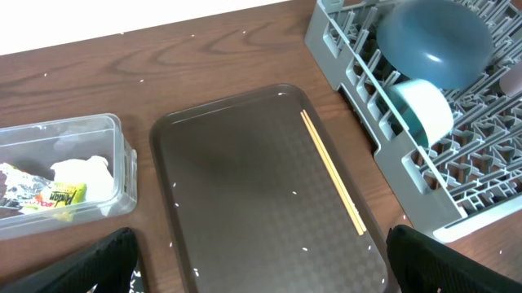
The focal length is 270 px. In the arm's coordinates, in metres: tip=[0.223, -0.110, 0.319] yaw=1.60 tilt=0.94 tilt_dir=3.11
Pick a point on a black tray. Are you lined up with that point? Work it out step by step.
Black tray: pixel (267, 238)
Going straight down, the gripper lands at: (241, 272)
Gap right in the image ≈ 0.036 m
Gap up in the image ≈ 0.048 m
Image right, in the arm's axes = (cos(yaw), sin(yaw)) = (cos(1.60), sin(1.60)) = (-0.029, 1.000)
Image up, in the arm's axes = (-sin(yaw), cos(yaw)) = (-1.000, -0.029)
Move = gap right × image right + gap up × image up = 0.036 × (-0.029, 1.000) + 0.048 × (-1.000, -0.029) = (-0.049, 0.035) m
New position = tip + move = (0.223, -0.110) + (-0.049, 0.035) = (0.174, -0.075) m
Distance to move = √((-0.049)² + 0.035²) = 0.060 m
Lined up (within 0.02 m)? 0.060 ≥ 0.02, so no
